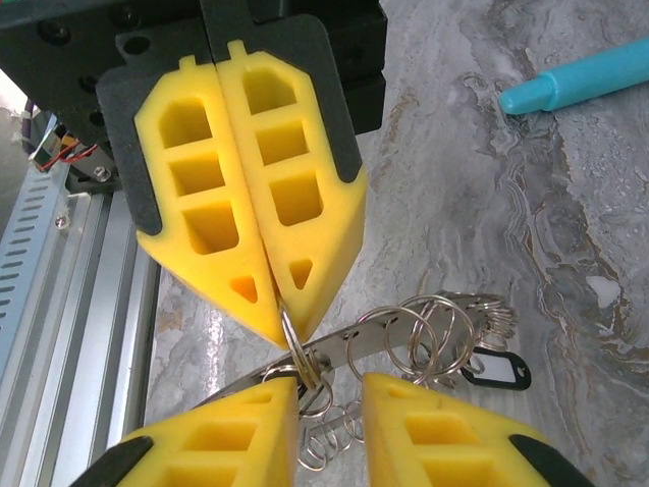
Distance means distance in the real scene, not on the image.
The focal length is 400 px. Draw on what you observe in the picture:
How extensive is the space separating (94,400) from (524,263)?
28.9 centimetres

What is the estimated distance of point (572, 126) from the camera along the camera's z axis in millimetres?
317

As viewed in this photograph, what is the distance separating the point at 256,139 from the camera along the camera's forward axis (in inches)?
3.39

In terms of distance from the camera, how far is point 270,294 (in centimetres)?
8.3

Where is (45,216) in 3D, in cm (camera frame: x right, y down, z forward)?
(-23.4, -2.3, 33.1)

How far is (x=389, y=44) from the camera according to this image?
0.401m

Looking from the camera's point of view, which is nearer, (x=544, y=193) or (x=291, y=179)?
(x=291, y=179)

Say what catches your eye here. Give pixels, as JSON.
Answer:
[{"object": "keyring", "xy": [407, 330]}]

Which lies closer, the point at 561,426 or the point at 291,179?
the point at 291,179

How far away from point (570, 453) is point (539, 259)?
0.378 ft

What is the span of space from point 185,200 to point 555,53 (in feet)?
1.342

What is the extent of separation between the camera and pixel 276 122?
0.284 ft

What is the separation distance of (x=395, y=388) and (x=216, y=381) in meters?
0.188

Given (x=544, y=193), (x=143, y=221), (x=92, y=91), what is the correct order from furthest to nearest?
(x=544, y=193) → (x=92, y=91) → (x=143, y=221)

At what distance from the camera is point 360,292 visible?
0.264m

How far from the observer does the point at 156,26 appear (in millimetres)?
95

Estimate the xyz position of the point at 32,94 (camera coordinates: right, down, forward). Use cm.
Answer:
(-7.5, -3.8, 10.1)

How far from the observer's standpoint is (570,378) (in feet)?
0.726
